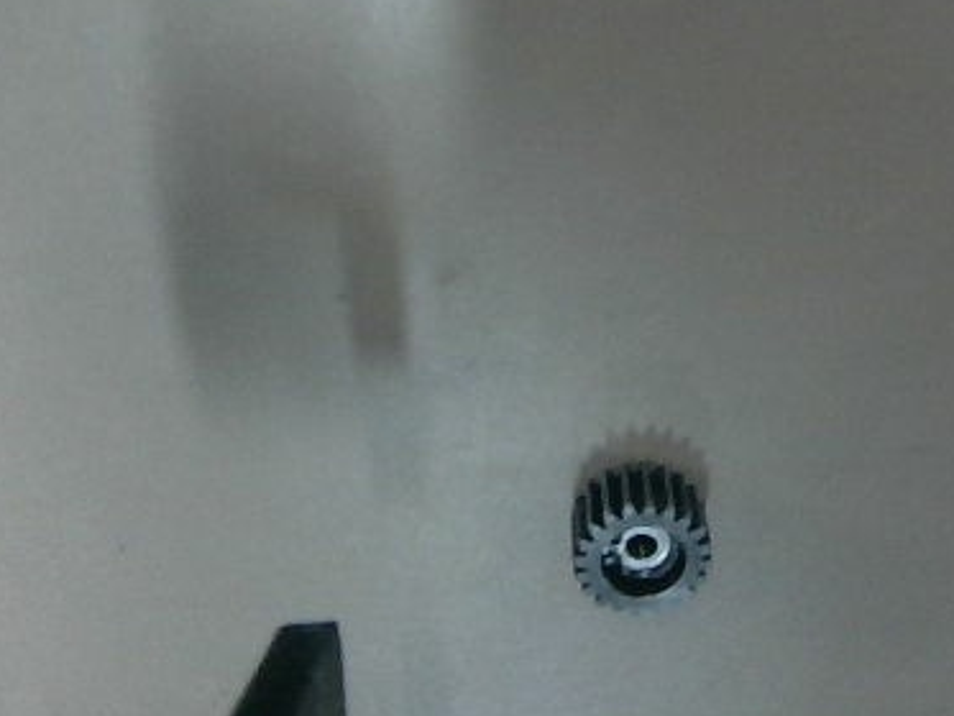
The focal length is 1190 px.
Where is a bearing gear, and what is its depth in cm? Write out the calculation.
Position in the image: (640, 543)
Edge pixels: (641, 464), (641, 609)
Span in the image = 609 - 464 = 145 px
Physical span: about 2.3 cm
Depth = focal length * physical span / span in the image = 1190 * 2.3 / 145 = 18.9 cm
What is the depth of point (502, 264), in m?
0.174
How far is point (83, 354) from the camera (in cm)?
17.5
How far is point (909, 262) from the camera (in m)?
0.178
